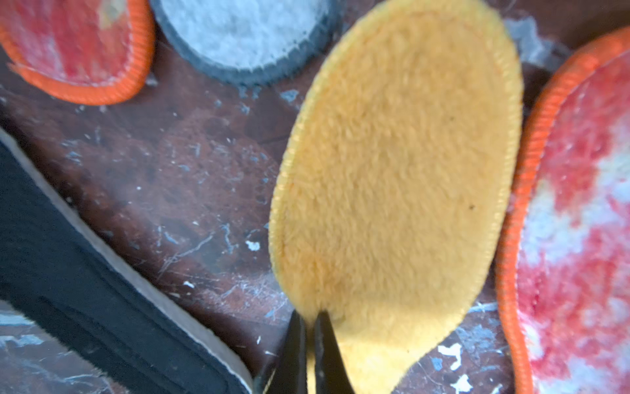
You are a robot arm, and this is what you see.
> Say whether the surface at (236, 295) sits closer to the lens than the fuzzy yellow-orange foot-shaped insole located at (398, 170) does.
No
> Along the viewing direction, how far away is the surface at (188, 56)? Report lengths in centimeters.
7.2 centimeters
> Find the distance between the surface at (62, 165) and the fuzzy yellow-orange foot-shaped insole located at (398, 170). Report lengths in centimeters.
13.8 centimeters
